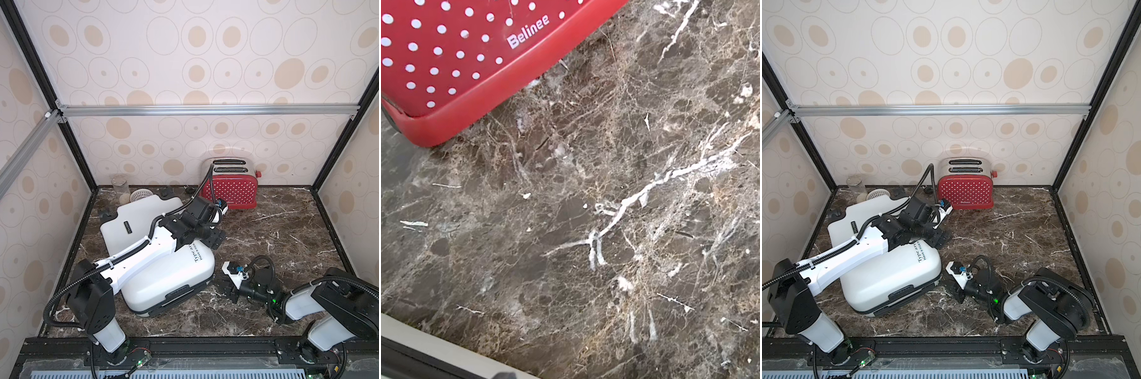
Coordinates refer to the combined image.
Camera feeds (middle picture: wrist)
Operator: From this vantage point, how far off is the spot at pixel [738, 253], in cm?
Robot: 27.2 centimeters.
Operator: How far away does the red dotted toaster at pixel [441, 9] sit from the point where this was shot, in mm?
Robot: 279 millimeters.
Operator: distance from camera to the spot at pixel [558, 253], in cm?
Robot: 31.1 centimeters.
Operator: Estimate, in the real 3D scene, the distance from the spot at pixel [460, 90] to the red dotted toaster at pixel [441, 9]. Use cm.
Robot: 6.9 centimeters.
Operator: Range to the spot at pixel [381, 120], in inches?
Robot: 15.6 inches.
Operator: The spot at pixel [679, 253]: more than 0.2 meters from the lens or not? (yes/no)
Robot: Yes.
